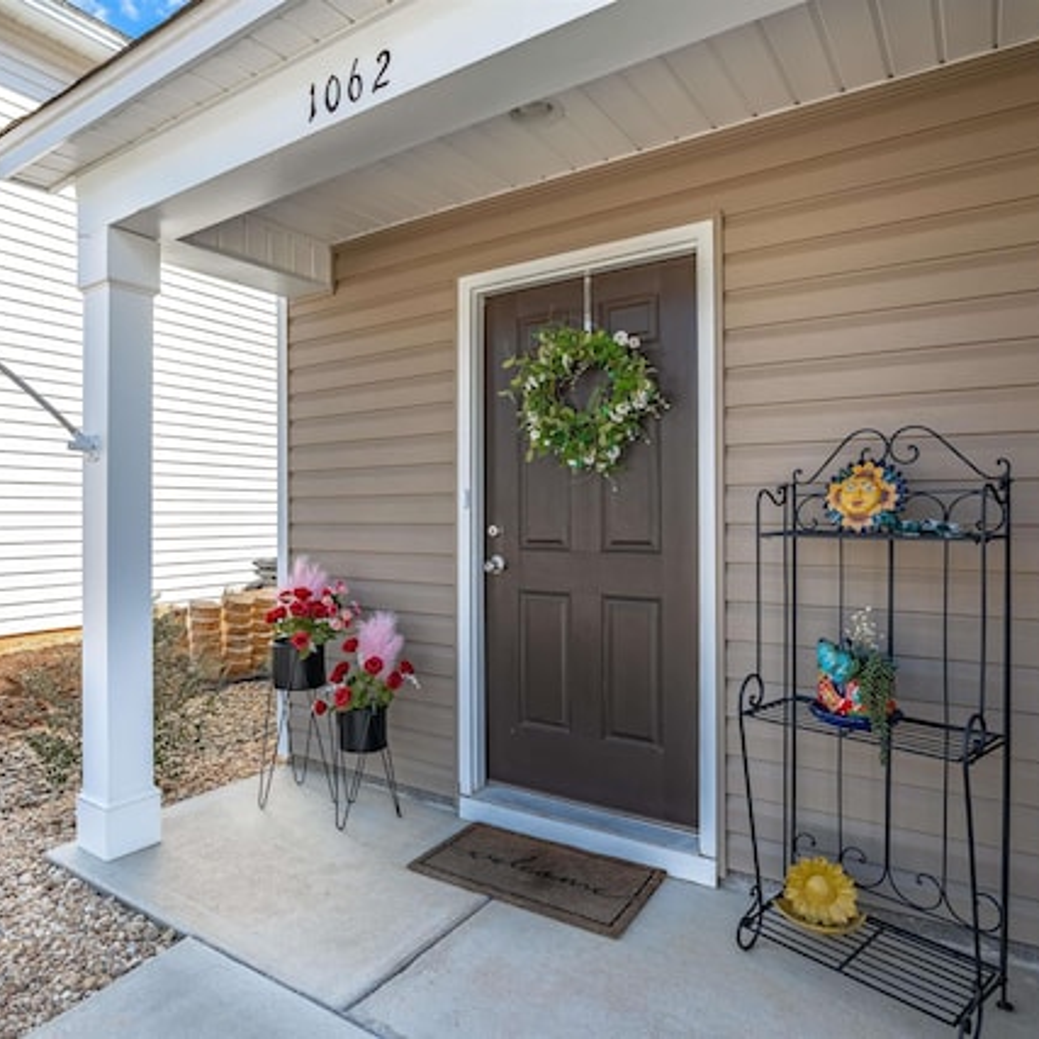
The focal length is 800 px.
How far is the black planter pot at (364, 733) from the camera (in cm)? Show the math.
Edges: (337, 730), (387, 730)
Real size ~ 19.1 cm
Size in pixels = 387 - 337 = 50 px
Distance = focal length * real size / size in pixels = 800 * 19.1 / 50 = 305.6 cm
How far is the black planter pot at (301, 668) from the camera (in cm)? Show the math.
Edges: (271, 665), (326, 665)
Real size ~ 21.9 cm
Size in pixels = 326 - 271 = 55 px
Distance = focal length * real size / size in pixels = 800 * 21.9 / 55 = 318.5 cm
